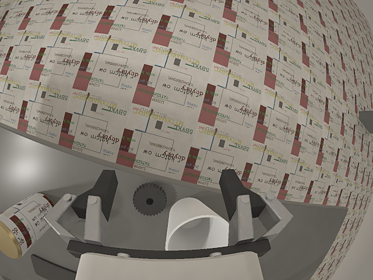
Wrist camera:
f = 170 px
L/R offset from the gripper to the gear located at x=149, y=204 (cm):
left by 2.5
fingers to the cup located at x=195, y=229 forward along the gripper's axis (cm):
6.1
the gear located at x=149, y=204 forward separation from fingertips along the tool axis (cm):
7.8
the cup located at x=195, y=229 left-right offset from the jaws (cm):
right by 4.9
